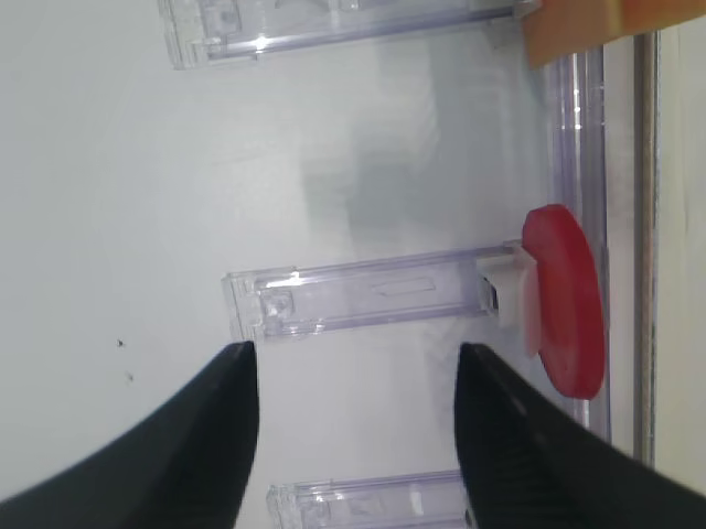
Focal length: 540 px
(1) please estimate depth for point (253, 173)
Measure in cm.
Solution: approx. 26.1 centimeters
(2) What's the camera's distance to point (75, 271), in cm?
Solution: approx. 27.7 centimeters
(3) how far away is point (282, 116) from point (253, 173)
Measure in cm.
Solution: approx. 3.1 centimeters
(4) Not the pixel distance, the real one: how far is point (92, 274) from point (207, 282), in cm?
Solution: approx. 5.9 centimeters
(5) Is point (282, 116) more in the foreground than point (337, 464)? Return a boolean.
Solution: true
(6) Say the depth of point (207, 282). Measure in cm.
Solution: approx. 27.6 centimeters
